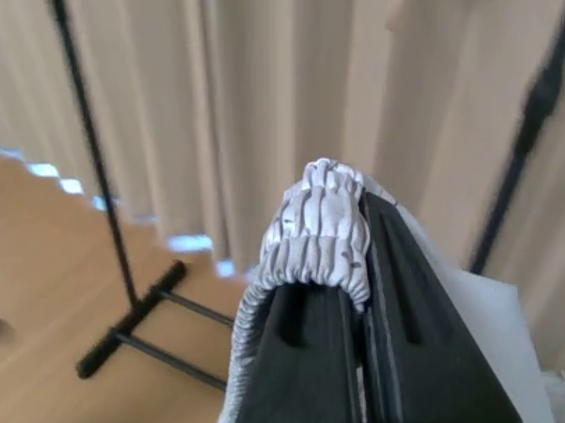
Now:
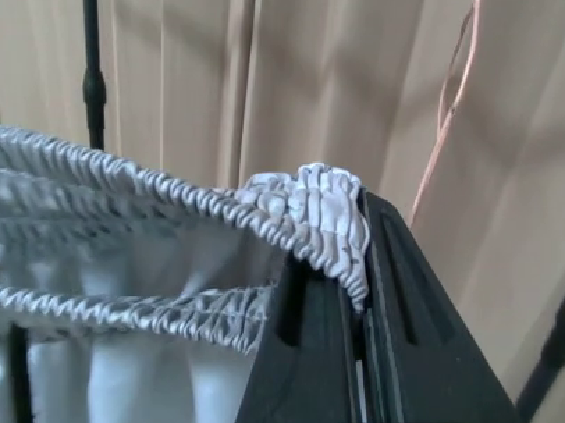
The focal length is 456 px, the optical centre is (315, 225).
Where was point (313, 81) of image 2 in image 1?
out of view
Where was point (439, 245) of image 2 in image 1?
[414, 91]
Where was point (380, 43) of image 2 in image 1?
out of view
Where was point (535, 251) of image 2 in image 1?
[503, 79]
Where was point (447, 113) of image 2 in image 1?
out of view
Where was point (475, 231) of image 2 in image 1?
[446, 70]
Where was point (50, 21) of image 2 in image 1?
out of view
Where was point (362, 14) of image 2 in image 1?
out of view
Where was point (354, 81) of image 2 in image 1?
out of view
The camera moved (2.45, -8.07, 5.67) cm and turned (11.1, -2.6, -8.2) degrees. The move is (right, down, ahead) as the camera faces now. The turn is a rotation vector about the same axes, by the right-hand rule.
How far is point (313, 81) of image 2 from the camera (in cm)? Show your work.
Match in image 1: out of view, so can't triangulate
Estimated depth ~ 73.8 cm
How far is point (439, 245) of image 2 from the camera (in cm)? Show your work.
Match in image 1: (414, 91)
Lens distortion: small
Without the rotation = (414, 91) rotated by (-11.1, 2.6, 8.2) degrees = (444, 198)
Disparity in y = 198 - 245 = -47 px
Pixels from centre = 198 - 225 = -27 px
Depth = (focal length * move down - pixels from centre * move ahead) / disparity = (456 * (-8.07) - (-27) * 5.67) / (-47) = (-3679.92 - (-153.09)) / (-47) = -3526.83 / (-47) = 75.0 cm
